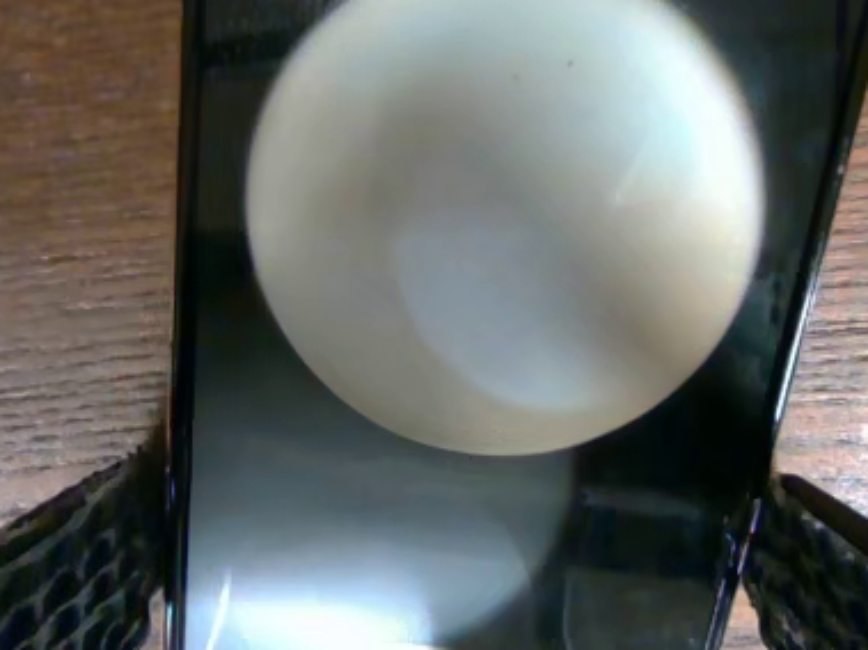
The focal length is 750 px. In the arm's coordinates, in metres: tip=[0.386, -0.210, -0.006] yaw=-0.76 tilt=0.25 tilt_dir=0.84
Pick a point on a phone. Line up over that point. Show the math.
Phone: at (369, 543)
Spot straight below the gripper: (463, 509)
Offset right in the image ≈ -0.012 m
Offset up in the image ≈ -0.005 m
Image right, in the arm's axes = (cos(yaw), sin(yaw)) = (cos(-0.76), sin(-0.76)) = (0.725, -0.689)
Image up, in the arm's axes = (-sin(yaw), cos(yaw)) = (0.689, 0.725)
Move = offset right × image right + offset up × image up = -0.012 × (0.725, -0.689) + (-0.005) × (0.689, 0.725) = (-0.012, 0.005) m
Target = tip + move = (0.386, -0.210) + (-0.012, 0.005) = (0.374, -0.205) m
Length of the move = √((-0.012)² + 0.005²) = 0.013 m
Lined up to begin with (within 0.02 m)? 0.013 < 0.02, so yes
